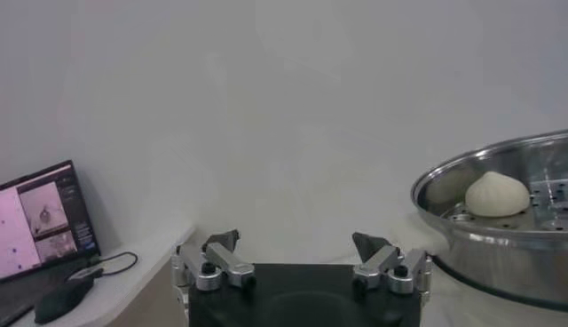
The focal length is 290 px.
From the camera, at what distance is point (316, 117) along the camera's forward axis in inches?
26.66

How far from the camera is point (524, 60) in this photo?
1.974ft

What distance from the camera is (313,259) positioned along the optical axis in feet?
2.414

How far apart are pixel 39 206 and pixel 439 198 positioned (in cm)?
93.0

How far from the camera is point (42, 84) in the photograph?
73.5 cm

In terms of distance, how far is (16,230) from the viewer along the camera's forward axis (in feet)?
2.504

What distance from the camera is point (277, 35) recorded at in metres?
0.653

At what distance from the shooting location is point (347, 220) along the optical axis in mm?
712

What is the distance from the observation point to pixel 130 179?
74.9 centimetres

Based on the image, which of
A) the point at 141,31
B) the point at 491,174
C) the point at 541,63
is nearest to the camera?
the point at 491,174

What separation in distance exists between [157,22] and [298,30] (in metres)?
0.332

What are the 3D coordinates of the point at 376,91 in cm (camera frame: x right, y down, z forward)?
(20.4, -16.4, 65.1)

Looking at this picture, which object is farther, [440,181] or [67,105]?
[67,105]

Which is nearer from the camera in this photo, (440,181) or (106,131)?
(440,181)

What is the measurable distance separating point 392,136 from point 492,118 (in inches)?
8.36

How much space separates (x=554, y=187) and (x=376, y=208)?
13.39 inches

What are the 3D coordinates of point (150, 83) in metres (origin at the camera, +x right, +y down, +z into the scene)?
(-0.328, -0.198, 0.706)

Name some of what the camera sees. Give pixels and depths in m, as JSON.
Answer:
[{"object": "steamer", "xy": [498, 262], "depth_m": 0.261}]
